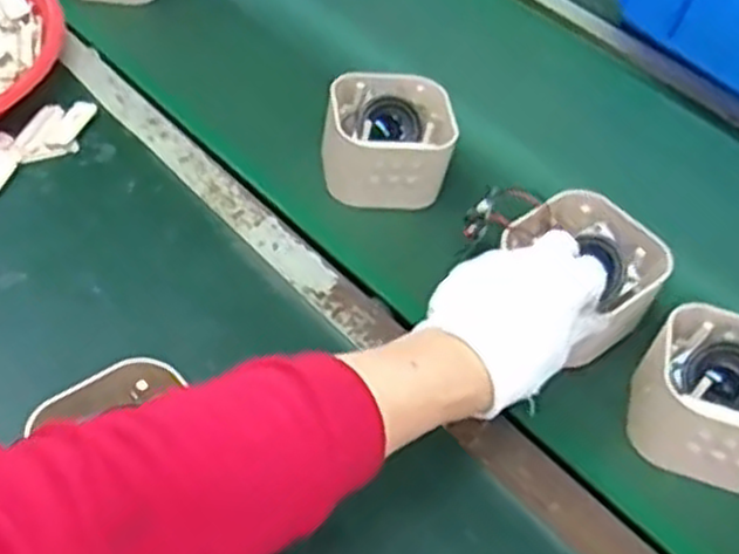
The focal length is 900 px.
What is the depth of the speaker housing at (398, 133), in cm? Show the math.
Endpoints: (389, 73), (389, 211)
Real size: about 10.2 cm
Apparent size = 211 - 73 = 138 px
Distance = focal length * real size / apparent size = 900 * 10.2 / 138 = 66.5 cm
